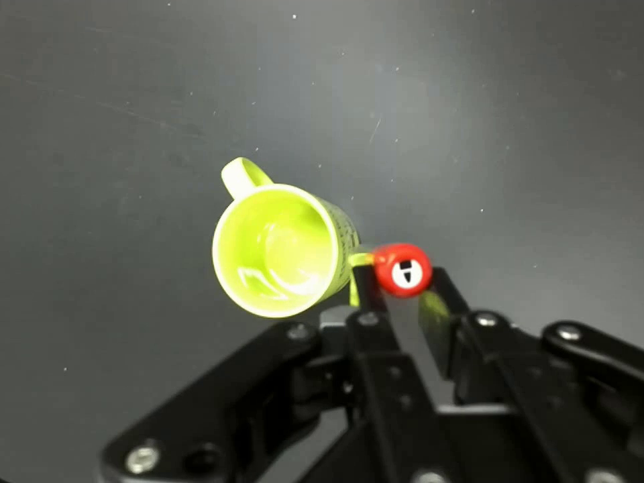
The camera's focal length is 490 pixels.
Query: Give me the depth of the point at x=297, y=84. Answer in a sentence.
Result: Along the camera's viewing axis, the point at x=297, y=84 is 0.416 m out.
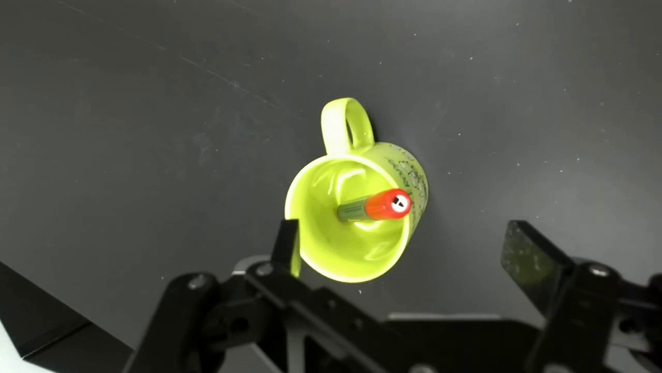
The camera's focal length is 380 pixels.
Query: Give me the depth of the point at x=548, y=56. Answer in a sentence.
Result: Along the camera's viewing axis, the point at x=548, y=56 is 0.268 m out.
